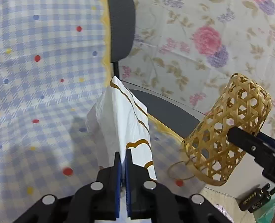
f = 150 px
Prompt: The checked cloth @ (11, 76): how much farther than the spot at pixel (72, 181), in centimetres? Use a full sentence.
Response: The checked cloth @ (11, 76) sits deeper in the scene than the spot at pixel (72, 181), by 5.9 centimeters.

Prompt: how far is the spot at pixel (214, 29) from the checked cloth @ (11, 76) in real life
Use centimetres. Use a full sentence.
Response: A straight line from the checked cloth @ (11, 76) to the spot at pixel (214, 29) would be 62.1 centimeters long.

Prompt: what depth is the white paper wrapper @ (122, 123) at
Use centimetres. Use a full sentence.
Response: From the viewpoint of this photo, the white paper wrapper @ (122, 123) is 13.3 centimeters away.

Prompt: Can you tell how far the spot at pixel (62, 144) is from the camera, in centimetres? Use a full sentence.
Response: The image puts the spot at pixel (62, 144) at a depth of 23.4 centimeters.

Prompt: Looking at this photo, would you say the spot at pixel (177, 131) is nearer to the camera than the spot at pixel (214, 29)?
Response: yep

